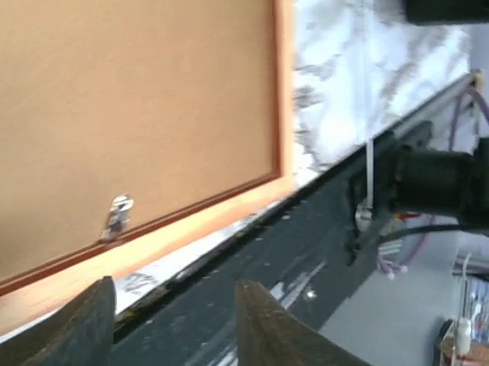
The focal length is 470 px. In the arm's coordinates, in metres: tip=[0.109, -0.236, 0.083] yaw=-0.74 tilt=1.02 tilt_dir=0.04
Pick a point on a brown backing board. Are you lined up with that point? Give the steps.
Brown backing board: at (11, 83)
Going straight down, the gripper lands at: (70, 258)
Offset right in the image ≈ -0.017 m
Offset up in the image ≈ 0.066 m
Image right, in the arm's axes = (cos(yaw), sin(yaw)) = (cos(-0.74), sin(-0.74)) = (0.738, -0.674)
Image up, in the arm's axes = (-sin(yaw), cos(yaw)) = (0.674, 0.738)
Move = offset right × image right + offset up × image up = -0.017 × (0.738, -0.674) + 0.066 × (0.674, 0.738) = (0.032, 0.060) m
Target = tip + move = (0.109, -0.236) + (0.032, 0.060) = (0.141, -0.176) m
Length of the move = √(0.032² + 0.060²) = 0.068 m
Lined up (within 0.02 m)? 0.068 ≥ 0.02, so no
